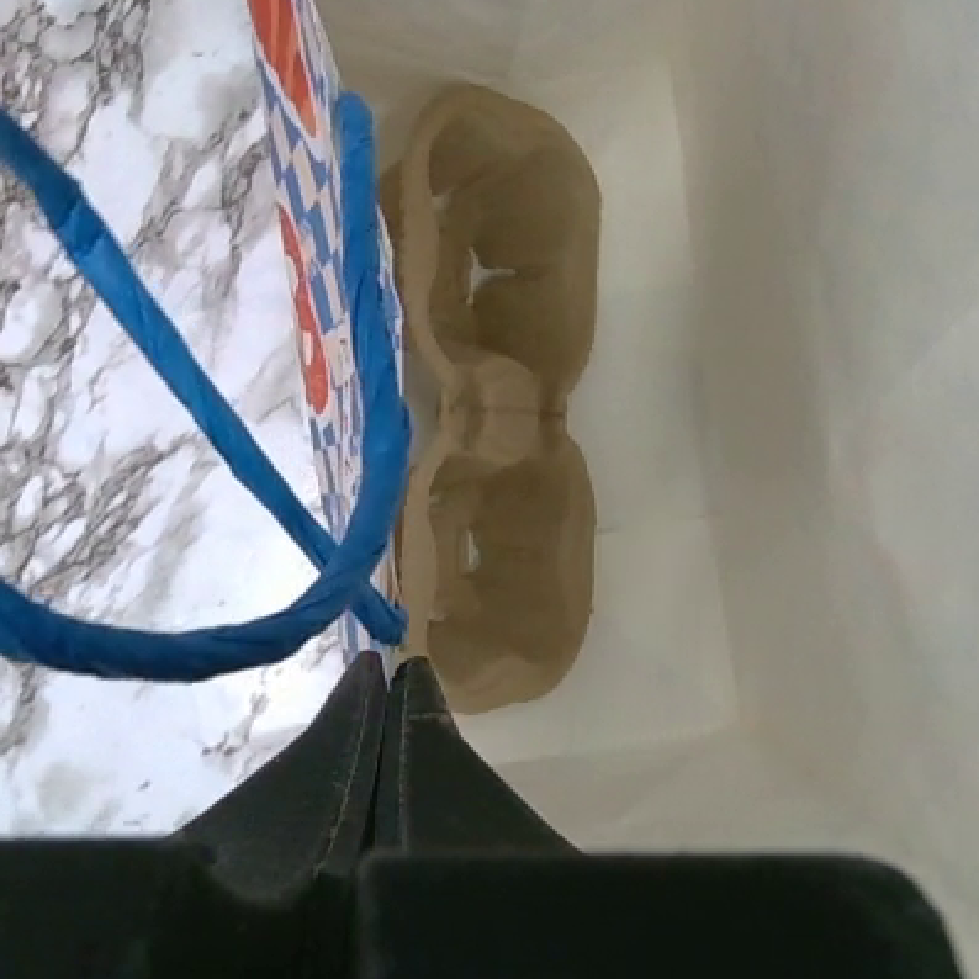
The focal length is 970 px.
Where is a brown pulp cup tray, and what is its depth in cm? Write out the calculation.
Location: (491, 193)
Endpoints: (485, 91), (514, 701)
Size in pixels = sqrt((514 - 485)**2 + (701 - 91)**2) = 611 px
Actual size ~ 23.5 cm
Depth = focal length * actual size / size in pixels = 970 * 23.5 / 611 = 37.3 cm
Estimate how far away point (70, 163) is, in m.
0.401
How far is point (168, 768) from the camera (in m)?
0.430
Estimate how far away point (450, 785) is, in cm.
9.3
